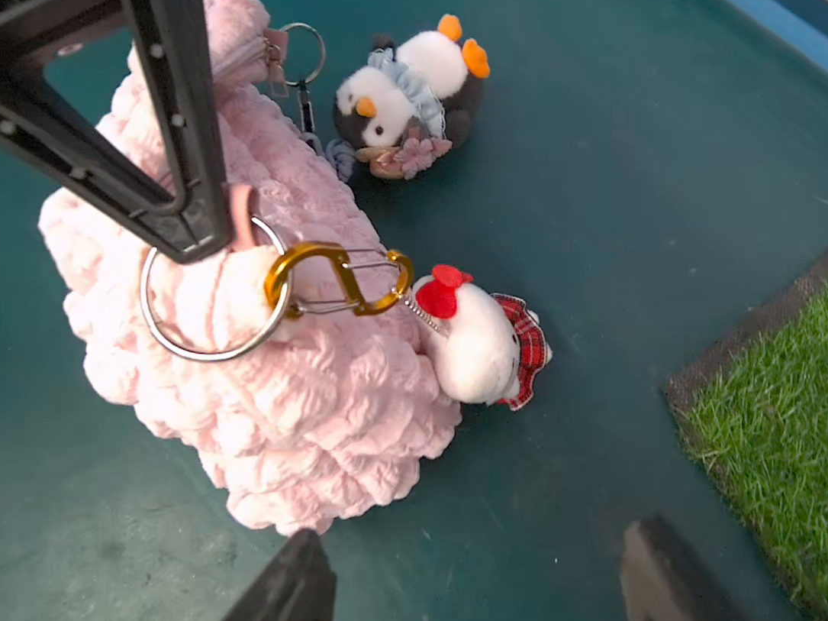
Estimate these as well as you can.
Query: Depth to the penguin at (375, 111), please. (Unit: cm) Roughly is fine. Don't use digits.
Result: thirty-four centimetres
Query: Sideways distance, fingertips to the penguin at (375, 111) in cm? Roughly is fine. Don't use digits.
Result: left six centimetres
